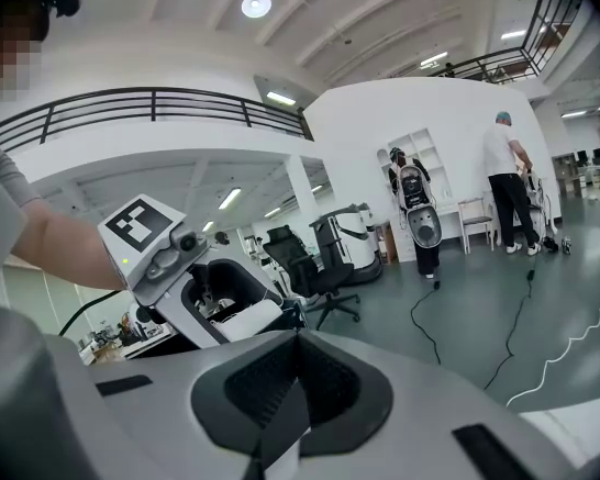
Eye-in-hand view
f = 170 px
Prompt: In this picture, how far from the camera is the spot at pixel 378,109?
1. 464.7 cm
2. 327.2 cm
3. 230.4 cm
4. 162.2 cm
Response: 3

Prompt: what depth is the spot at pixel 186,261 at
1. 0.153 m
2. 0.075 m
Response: 1

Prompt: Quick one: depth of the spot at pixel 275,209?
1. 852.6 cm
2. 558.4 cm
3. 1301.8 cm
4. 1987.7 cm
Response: 2

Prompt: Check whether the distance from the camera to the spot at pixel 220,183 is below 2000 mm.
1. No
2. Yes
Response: 1

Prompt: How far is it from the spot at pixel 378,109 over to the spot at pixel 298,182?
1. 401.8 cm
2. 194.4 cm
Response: 2

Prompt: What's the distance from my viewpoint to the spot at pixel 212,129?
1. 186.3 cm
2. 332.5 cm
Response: 1

